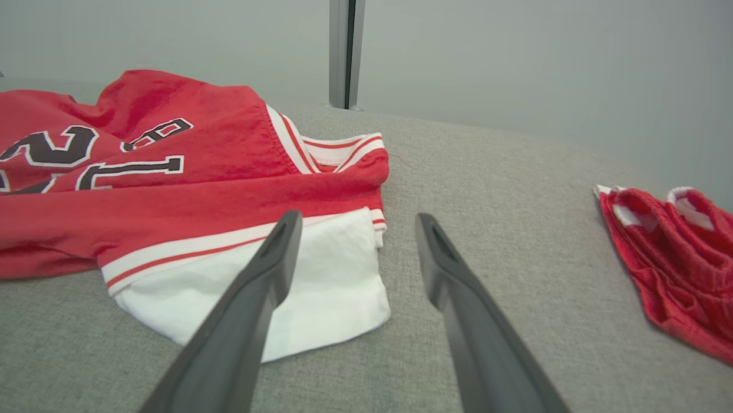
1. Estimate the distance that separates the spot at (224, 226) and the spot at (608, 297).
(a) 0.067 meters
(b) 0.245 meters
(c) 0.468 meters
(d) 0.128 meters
b
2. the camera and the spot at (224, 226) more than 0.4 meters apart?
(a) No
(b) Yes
a
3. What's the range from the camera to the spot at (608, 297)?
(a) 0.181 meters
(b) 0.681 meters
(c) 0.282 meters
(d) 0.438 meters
a
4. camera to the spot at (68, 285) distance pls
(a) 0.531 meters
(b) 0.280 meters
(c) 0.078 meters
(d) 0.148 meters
d
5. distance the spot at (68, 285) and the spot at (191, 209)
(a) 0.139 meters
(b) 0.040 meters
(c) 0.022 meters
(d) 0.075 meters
d
